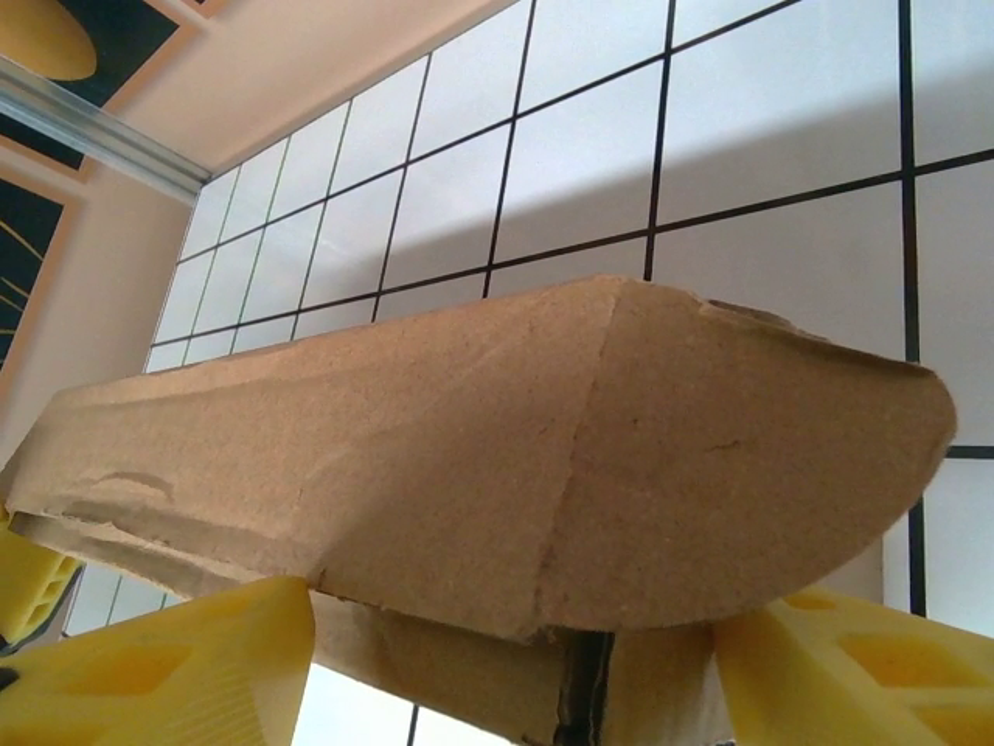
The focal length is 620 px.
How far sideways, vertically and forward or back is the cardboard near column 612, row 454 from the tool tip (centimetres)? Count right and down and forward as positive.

[+1.2, -3.2, -0.8]

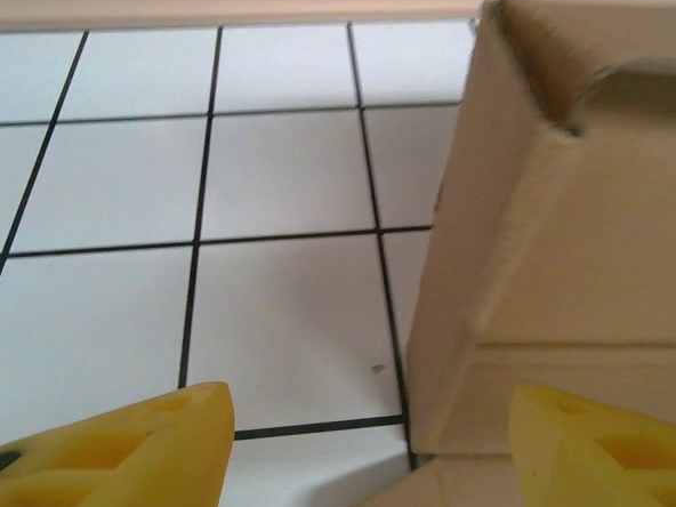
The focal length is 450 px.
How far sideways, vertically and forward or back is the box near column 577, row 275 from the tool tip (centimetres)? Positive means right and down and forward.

[+4.4, -2.3, +1.4]

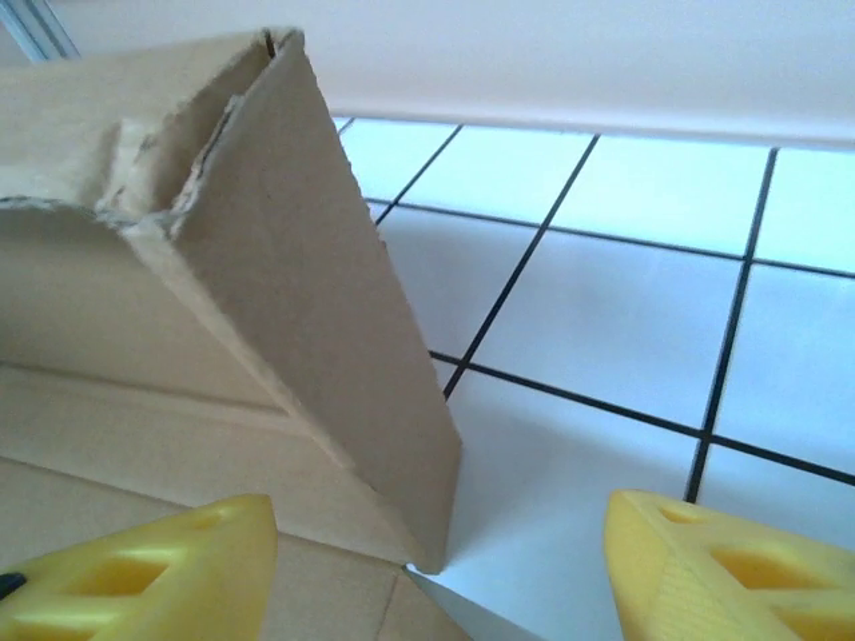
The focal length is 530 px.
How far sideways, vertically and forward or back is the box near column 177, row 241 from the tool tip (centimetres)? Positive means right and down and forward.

[-3.4, -5.2, -0.3]

